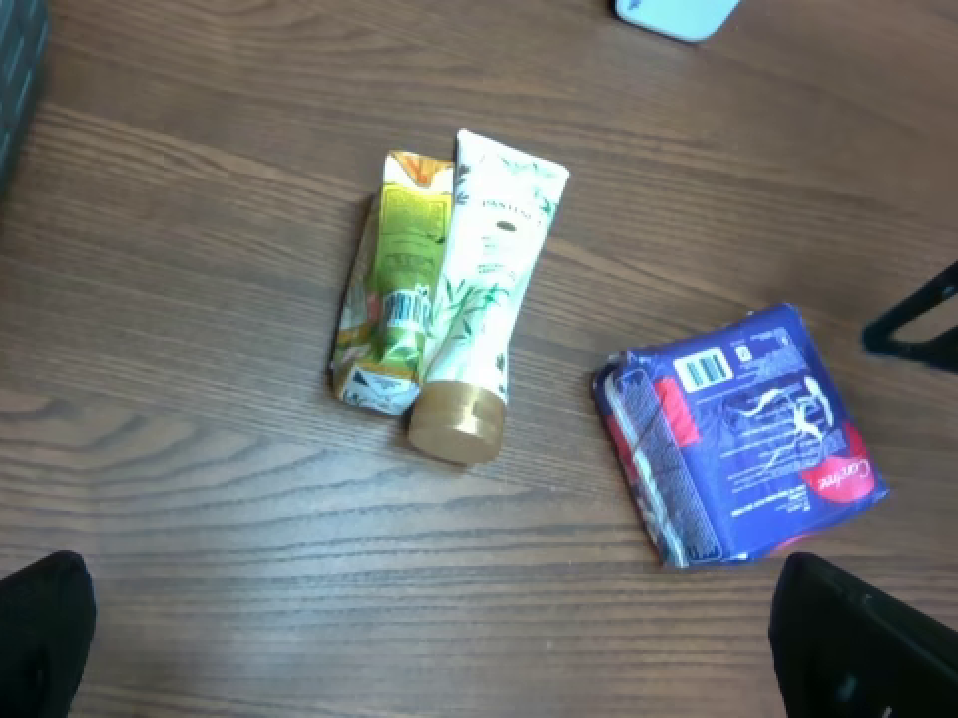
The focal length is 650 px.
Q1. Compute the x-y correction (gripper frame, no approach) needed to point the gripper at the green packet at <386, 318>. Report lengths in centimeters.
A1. 1.7 cm to the left / 4.6 cm down

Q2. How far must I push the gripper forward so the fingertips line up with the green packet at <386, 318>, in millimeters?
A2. ~217 mm

